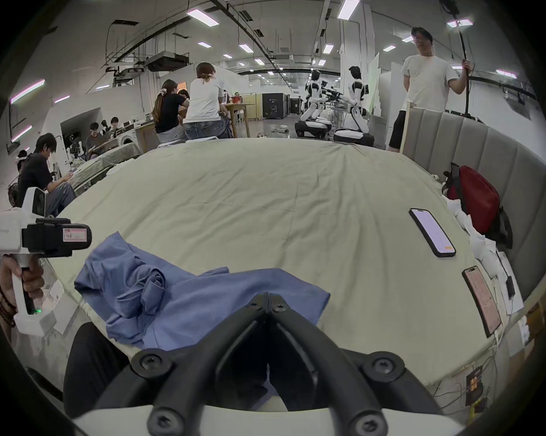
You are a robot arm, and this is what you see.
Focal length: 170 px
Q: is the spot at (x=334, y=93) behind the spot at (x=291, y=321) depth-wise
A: Yes
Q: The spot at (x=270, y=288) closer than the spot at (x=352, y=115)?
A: Yes
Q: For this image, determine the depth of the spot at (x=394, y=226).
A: 30.3 cm
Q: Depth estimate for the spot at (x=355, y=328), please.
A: 15.6 cm
